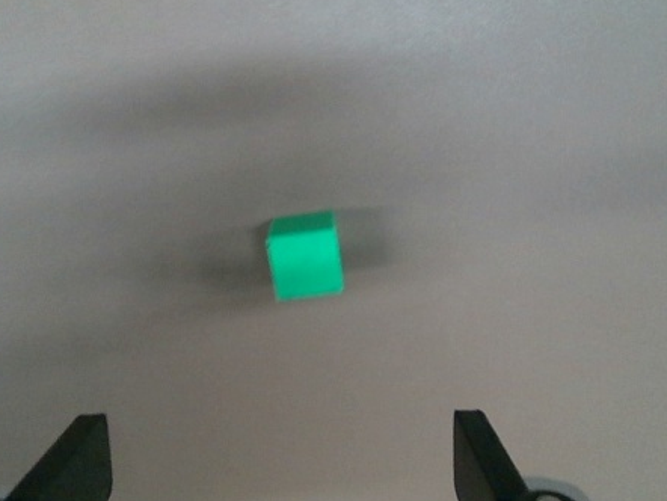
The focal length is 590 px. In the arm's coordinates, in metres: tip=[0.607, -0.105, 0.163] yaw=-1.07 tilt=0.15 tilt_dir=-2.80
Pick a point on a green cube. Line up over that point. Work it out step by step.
Green cube: at (302, 240)
Going straight down, the gripper lands at: (302, 254)
Error right in the picture ≈ 0.000 m
Error up in the picture ≈ 0.007 m
Picture right, in the arm's axes = (cos(yaw), sin(yaw)) = (cos(-1.07), sin(-1.07)) = (0.480, -0.877)
Picture up, in the arm's axes = (-sin(yaw), cos(yaw)) = (0.877, 0.480)
Move = error right * picture right + error up * picture up = 0.000 * (0.480, -0.877) + 0.007 * (0.877, 0.480) = (0.006, 0.003) m
Target = tip + move = (0.607, -0.105) + (0.006, 0.003) = (0.613, -0.102) m
Length of the move = sqrt(0.006^2 + 0.003^2) = 0.007 m
Lined up before moving (within 0.02 m)? 0.007 < 0.02, so yes
